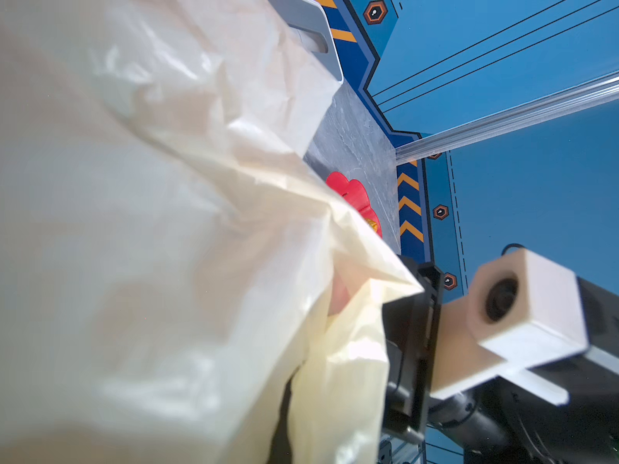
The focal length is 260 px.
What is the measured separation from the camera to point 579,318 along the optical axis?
8.8 cm

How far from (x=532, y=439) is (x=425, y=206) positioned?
755 millimetres

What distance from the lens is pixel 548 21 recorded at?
1.715 feet

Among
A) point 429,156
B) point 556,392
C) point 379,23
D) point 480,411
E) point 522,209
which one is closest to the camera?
point 556,392

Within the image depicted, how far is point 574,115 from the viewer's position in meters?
0.67

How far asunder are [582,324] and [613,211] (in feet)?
2.57

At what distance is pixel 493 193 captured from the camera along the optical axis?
739 mm

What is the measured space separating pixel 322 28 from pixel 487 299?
47.5 centimetres

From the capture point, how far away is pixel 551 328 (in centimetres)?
8.6

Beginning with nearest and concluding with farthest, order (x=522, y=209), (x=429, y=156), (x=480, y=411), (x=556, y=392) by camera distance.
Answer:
1. (x=556, y=392)
2. (x=480, y=411)
3. (x=522, y=209)
4. (x=429, y=156)

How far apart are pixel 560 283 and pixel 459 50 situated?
677 mm

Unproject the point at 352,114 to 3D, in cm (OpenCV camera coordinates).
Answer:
(10.2, -26.6, 62.6)

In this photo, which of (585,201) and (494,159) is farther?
(494,159)

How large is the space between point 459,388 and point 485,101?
0.82 meters

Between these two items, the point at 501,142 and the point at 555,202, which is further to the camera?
the point at 501,142

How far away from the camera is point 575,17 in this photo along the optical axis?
515 millimetres

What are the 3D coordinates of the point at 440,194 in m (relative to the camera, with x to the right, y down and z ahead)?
(0.411, -0.111, 0.825)

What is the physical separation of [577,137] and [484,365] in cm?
85.3

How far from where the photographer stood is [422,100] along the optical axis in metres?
0.72

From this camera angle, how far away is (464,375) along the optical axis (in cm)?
12.2

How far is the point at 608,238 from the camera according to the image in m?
0.59

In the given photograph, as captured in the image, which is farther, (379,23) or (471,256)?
(471,256)

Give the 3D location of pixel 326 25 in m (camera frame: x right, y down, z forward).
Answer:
(0.030, -0.336, 0.447)
